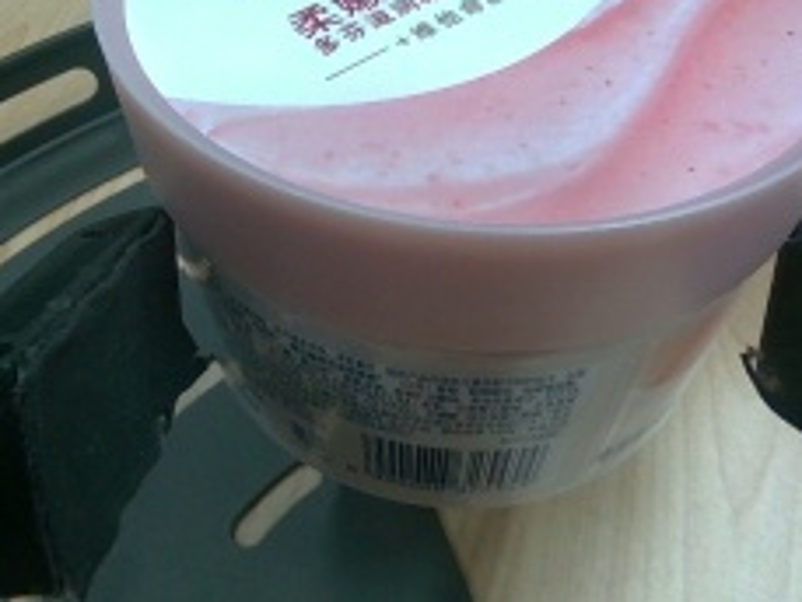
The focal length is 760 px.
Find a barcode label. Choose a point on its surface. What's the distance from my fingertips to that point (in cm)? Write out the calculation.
Where the fingertips would meet: pixel (472, 271), depth ~ 11.2 cm
Barcode label: pixel (432, 467), depth ~ 9.1 cm
Forward = object depth - fingertip depth = 9.1 - 11.2 = -2.1 cm
Right of the fingertips ~ -0.7 cm
Down from the fingertips ~ 2.2 cm
Straight-line distance = sqrt(forward**2 + right**2 + down**2) = sqrt((-2.1)**2 + (-0.7)**2 + 2.2**2) = 3.1 cm
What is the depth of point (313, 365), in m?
0.082
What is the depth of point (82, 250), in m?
0.085
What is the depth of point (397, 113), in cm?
6.9
